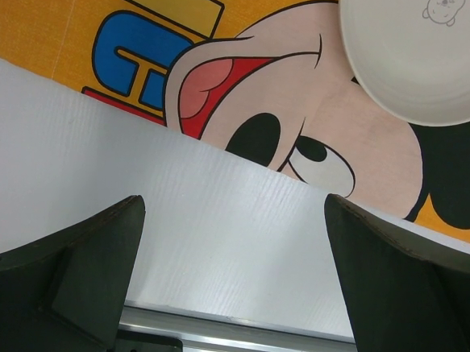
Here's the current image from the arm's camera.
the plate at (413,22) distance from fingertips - 21 centimeters.
